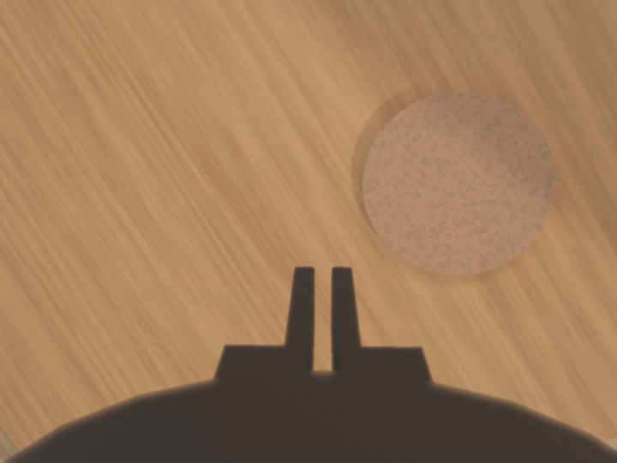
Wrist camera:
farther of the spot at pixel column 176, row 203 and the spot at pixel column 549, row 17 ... The spot at pixel column 176, row 203.
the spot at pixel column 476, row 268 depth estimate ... 10 in.
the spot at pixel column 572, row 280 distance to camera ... 10 in.
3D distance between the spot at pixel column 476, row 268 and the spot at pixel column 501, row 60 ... 4 in.
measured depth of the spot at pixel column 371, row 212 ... 11 in.
